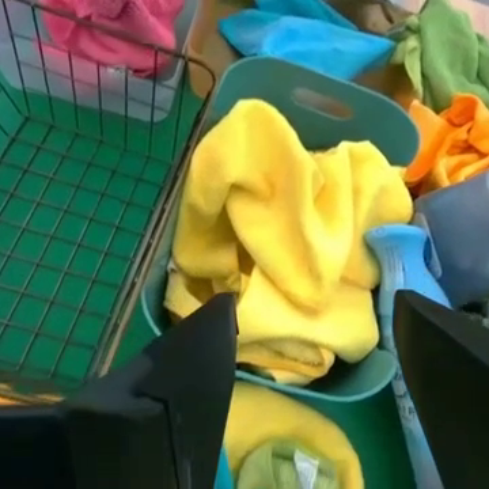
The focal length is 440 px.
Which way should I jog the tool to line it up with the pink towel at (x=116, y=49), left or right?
left
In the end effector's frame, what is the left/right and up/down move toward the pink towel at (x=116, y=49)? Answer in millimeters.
left 157 millimeters; up 81 millimeters
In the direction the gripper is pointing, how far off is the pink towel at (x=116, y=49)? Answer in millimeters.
approx. 353 millimeters
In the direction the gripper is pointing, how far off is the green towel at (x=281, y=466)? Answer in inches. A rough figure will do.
approx. 6 inches
